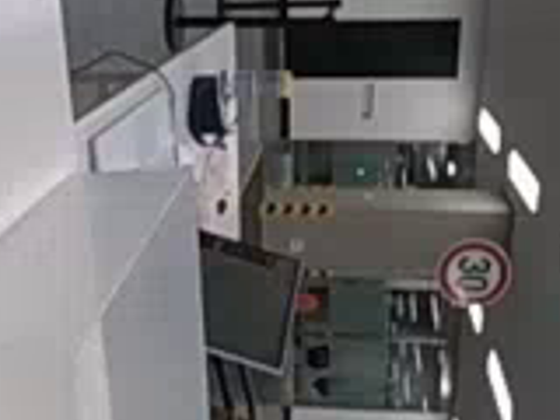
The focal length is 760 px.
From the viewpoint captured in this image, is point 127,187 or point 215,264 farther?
point 215,264

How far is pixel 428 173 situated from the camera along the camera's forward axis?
28.479ft

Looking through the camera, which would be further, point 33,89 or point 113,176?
point 113,176

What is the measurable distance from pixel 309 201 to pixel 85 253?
7.595 meters

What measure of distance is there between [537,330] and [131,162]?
5694 mm

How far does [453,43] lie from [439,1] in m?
0.469

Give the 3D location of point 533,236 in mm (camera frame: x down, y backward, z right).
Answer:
(227, -6470, 2117)

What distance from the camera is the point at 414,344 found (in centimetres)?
850.5

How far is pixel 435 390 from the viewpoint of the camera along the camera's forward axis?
843.6 cm

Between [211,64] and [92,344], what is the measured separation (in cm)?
113.6

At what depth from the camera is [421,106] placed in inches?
334.54

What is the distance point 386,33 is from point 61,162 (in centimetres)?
810.1

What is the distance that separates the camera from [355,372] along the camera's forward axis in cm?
860.5

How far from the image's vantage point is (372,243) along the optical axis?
7977mm

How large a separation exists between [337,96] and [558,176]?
10.193 feet

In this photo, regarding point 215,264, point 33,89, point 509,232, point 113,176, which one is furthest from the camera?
point 509,232

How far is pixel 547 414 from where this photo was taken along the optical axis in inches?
227.00

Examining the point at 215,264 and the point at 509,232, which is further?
the point at 509,232

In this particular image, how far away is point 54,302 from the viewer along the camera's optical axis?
1.138 feet

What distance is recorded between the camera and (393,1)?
8197 mm

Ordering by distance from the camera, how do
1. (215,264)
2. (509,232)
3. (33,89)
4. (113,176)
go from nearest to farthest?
(33,89) → (113,176) → (215,264) → (509,232)

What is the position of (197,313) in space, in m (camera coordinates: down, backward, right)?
(0.081, -0.584, -0.064)

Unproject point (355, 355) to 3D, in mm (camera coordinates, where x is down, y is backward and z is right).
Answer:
(1656, -8608, 840)
